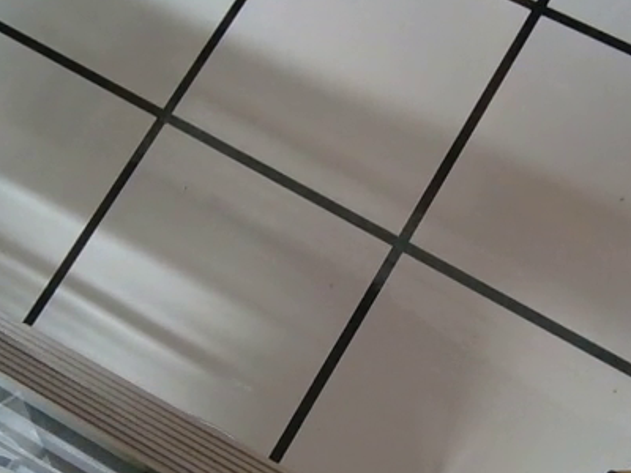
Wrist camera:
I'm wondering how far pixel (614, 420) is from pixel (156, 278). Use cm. 15.8cm
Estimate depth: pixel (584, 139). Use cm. 20.9cm
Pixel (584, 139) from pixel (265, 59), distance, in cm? 11.8cm
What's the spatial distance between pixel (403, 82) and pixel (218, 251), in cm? 8.9cm
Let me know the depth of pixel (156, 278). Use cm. 22.1cm
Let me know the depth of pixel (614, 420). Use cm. 18.4cm
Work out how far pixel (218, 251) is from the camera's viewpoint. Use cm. 22.0cm
